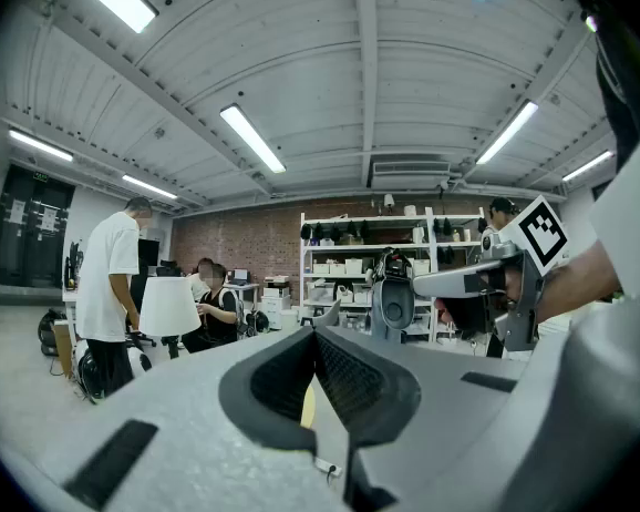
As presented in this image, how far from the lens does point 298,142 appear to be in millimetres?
2195

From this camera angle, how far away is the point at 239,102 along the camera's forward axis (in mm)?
1361

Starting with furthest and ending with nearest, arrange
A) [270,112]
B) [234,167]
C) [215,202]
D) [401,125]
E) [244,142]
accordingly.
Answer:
[215,202] > [234,167] > [244,142] > [401,125] > [270,112]

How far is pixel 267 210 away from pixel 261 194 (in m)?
0.439

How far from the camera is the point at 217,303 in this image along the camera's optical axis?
1.548 metres

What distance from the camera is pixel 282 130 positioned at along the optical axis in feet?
6.282

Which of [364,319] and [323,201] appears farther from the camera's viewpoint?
[323,201]

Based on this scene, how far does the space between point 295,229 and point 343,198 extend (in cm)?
121.9

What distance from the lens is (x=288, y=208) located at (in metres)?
3.567

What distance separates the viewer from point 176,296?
42.6 centimetres

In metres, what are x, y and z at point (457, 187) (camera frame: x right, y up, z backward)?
(2.875, 1.362, -2.759)

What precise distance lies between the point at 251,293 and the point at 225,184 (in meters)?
2.544

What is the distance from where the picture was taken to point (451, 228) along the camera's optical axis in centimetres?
227.6

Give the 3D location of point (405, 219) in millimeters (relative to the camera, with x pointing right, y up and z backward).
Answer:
(1375, 562, -2482)

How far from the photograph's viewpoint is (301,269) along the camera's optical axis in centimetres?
271.5

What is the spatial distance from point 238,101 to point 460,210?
420.7 cm

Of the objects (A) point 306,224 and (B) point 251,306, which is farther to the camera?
(B) point 251,306

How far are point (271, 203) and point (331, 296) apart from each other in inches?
95.88

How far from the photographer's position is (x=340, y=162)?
8.995ft

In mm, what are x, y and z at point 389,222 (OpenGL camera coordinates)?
(1136, 544, -2602)

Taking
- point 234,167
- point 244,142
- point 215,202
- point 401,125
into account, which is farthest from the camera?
point 215,202

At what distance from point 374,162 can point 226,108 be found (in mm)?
2213

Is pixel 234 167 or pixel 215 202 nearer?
pixel 234 167
